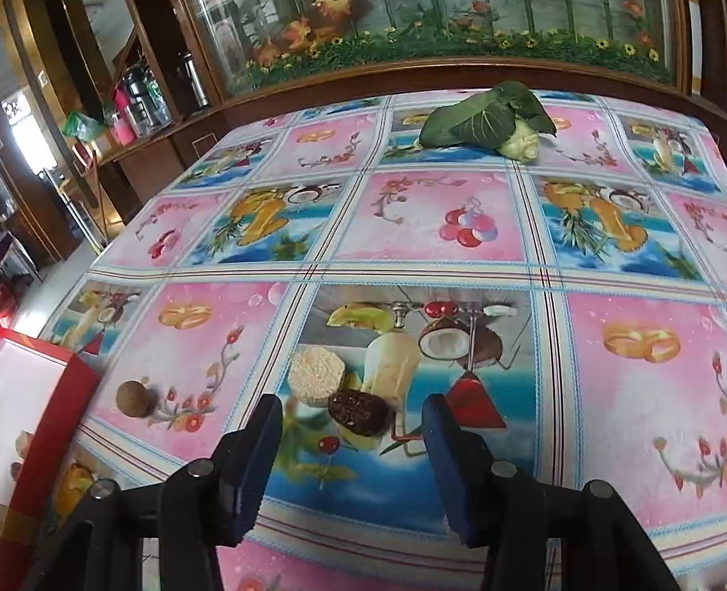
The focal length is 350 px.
The spot at pixel (311, 23) appears at a camera distance of 36.1 inches.
Of the spot at pixel (139, 427) and the spot at pixel (120, 242), the camera is closer to the spot at pixel (139, 427).
The depth gap between the spot at pixel (260, 522) and the farther spot at pixel (144, 193) is 50.7 inches.
The spot at pixel (411, 375) appears at a camera distance of 6.1 inches.
